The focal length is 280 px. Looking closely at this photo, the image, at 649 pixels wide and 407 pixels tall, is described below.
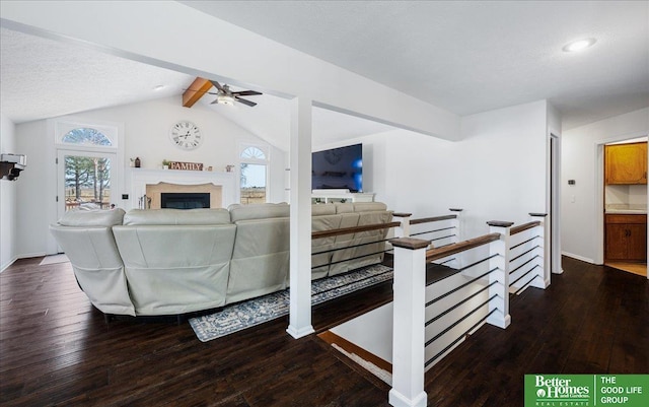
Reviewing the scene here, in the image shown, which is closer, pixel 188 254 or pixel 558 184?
pixel 188 254

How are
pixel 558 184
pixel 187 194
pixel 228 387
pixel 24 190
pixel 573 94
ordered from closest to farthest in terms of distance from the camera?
pixel 228 387 → pixel 573 94 → pixel 558 184 → pixel 24 190 → pixel 187 194

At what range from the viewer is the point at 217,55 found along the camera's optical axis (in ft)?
6.21

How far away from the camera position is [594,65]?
8.34 ft

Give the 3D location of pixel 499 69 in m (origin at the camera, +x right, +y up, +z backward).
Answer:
(1.65, 1.26, -2.65)

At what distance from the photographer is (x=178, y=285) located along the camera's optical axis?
2.60m

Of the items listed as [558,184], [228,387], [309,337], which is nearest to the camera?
[228,387]

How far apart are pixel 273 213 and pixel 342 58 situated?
166cm

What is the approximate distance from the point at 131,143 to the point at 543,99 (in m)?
7.32

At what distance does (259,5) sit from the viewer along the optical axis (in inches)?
69.4

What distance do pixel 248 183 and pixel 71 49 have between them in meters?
5.05

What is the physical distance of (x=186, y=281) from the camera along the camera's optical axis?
8.54 ft

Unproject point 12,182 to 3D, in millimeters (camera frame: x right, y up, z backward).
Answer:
(-5116, 349, -4629)

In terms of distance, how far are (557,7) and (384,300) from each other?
109 inches

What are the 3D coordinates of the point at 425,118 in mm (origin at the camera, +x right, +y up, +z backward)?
(1297, 1095, -3627)

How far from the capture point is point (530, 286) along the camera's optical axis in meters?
3.55

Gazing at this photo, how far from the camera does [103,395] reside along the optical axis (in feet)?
5.43

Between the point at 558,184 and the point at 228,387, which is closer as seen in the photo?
the point at 228,387

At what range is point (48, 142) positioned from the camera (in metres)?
5.10

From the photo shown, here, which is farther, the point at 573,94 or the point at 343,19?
the point at 573,94

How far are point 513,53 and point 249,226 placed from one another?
278cm

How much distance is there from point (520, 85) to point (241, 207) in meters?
3.24

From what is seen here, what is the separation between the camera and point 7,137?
14.2 feet
